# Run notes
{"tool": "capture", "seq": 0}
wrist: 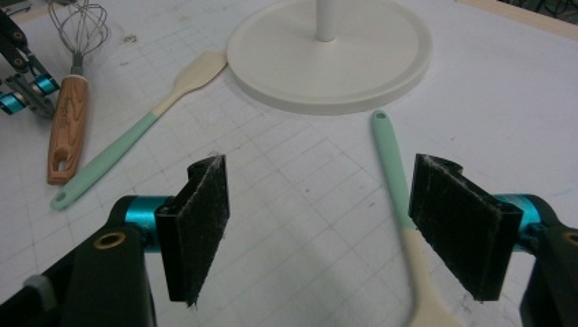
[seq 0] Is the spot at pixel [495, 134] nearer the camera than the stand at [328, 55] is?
yes
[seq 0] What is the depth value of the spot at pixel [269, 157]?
roughly 22.7 cm
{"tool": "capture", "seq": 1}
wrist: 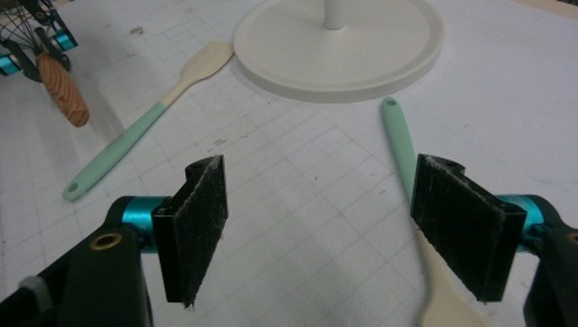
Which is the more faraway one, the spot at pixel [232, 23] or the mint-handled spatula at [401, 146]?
the spot at pixel [232, 23]
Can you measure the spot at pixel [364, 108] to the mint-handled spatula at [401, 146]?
roughly 4.9 cm
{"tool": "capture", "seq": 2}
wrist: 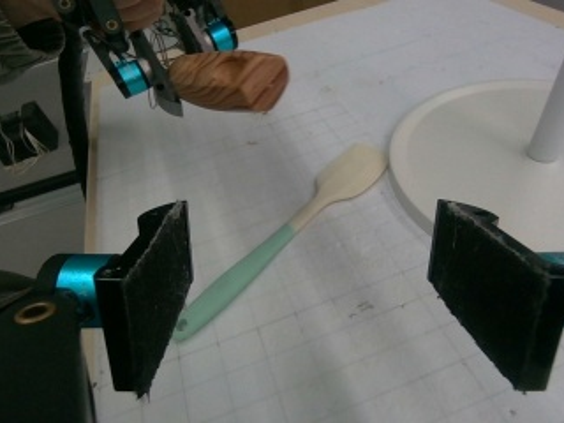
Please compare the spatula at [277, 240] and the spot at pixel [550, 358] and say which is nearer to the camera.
the spot at pixel [550, 358]
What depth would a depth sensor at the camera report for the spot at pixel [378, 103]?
roughly 36.5 cm
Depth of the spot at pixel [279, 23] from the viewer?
roughly 54.5 cm
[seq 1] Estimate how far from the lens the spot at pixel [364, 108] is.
roughly 23.6 cm
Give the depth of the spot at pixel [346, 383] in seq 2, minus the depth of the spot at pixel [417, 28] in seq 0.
-10.2 cm
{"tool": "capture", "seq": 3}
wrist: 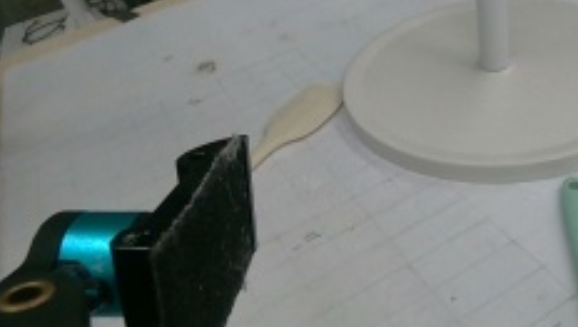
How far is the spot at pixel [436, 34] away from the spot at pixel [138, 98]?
roughly 24.5 cm
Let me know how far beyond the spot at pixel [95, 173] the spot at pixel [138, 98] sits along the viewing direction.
roughly 7.1 cm
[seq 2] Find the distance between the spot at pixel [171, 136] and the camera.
roughly 38.0 cm
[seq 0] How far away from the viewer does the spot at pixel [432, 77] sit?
roughly 26.6 cm
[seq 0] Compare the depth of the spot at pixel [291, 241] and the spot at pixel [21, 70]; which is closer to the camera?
the spot at pixel [291, 241]
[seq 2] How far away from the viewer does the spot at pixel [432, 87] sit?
roughly 37.1 cm
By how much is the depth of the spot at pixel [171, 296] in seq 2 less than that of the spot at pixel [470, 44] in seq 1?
18.3 cm
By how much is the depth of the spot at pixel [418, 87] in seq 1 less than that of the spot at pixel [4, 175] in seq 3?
17.7 cm
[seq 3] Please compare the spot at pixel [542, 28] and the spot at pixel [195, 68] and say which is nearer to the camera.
the spot at pixel [542, 28]
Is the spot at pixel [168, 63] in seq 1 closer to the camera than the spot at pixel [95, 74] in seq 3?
yes
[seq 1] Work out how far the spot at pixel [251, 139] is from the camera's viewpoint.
roughly 22.9 cm
